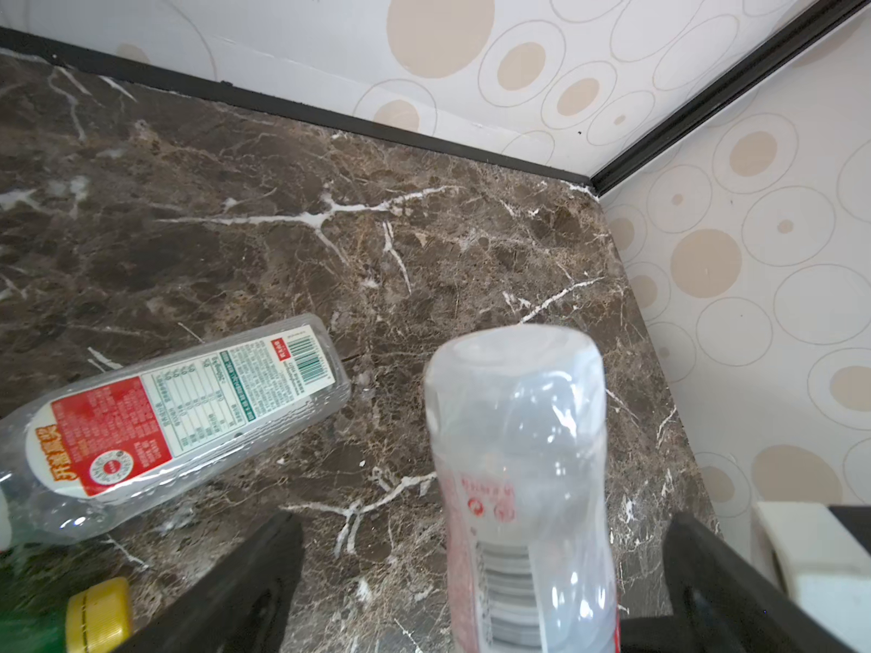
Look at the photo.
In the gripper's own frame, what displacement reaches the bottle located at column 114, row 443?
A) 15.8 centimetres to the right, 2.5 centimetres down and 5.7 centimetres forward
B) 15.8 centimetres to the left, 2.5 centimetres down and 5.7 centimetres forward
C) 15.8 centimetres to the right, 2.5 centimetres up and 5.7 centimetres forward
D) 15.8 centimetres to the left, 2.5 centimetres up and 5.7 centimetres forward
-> B) 15.8 centimetres to the left, 2.5 centimetres down and 5.7 centimetres forward
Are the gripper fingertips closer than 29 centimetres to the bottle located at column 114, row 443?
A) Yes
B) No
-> A) Yes
